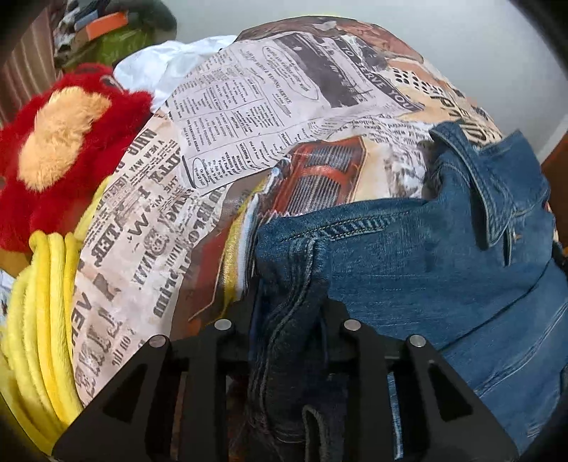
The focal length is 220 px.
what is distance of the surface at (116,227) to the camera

Approximately 0.116 m.

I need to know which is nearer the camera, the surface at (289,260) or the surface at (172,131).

The surface at (289,260).

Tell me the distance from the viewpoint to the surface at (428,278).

Approximately 0.108 m.

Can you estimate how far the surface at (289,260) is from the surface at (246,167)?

Approximately 0.098 m.

